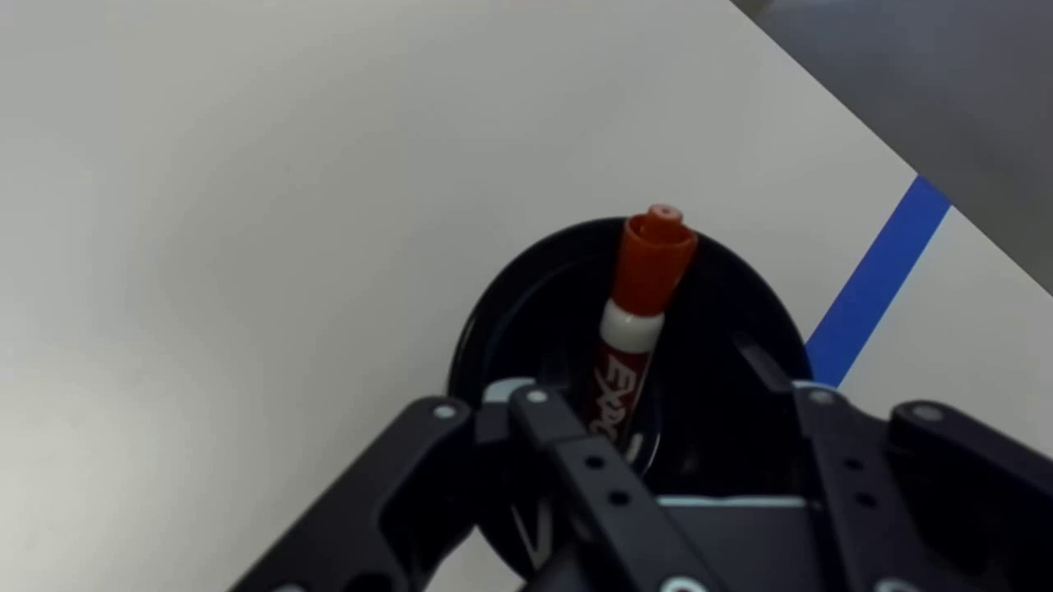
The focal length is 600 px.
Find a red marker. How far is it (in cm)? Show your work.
Position in the image: (660, 241)
Opposite edges: (605, 310), (660, 331)
Size in the image = sqrt((660 - 605)**2 + (331 - 310)**2) = 59 px
Actual size ~ 1.7 cm
Depth = focal length * actual size / size in the image = 600 * 1.7 / 59 = 17.3 cm
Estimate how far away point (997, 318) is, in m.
0.313
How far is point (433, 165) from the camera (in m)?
0.260
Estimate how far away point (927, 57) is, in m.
0.934
